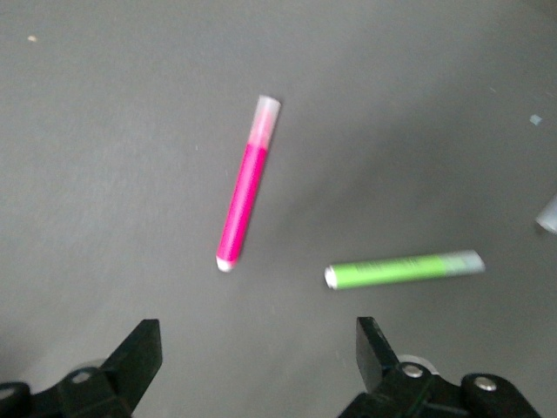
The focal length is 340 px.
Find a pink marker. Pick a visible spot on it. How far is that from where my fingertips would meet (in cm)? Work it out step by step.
Where the fingertips would meet: at (260, 340), depth ~ 16.4 cm
Pink marker: at (242, 196), depth ~ 26.3 cm
Ahead = object depth - fingertip depth = 26.3 - 16.4 = 9.9 cm
Right of the fingertips ~ -2.0 cm
Down from the fingertips ~ -7.5 cm
Total distance = sqrt(ahead**2 + right**2 + down**2) = sqrt(9.9**2 + (-2.0)**2 + (-7.5)**2) = 12.6 cm
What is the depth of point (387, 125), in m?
0.271
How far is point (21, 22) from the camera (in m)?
0.230
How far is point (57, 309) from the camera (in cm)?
27.2
